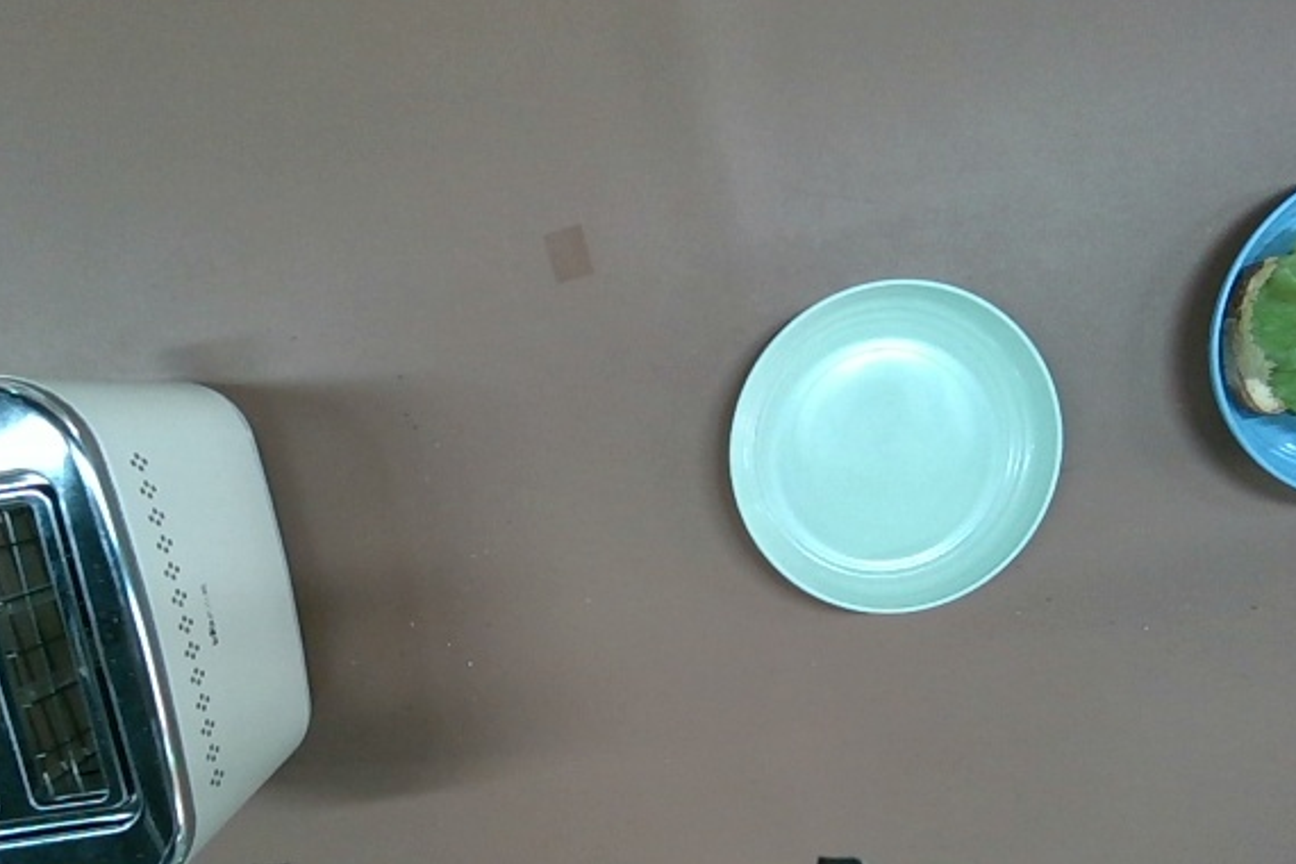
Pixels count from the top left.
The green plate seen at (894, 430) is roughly 20.0 cm across.
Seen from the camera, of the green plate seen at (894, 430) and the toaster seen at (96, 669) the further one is the green plate.
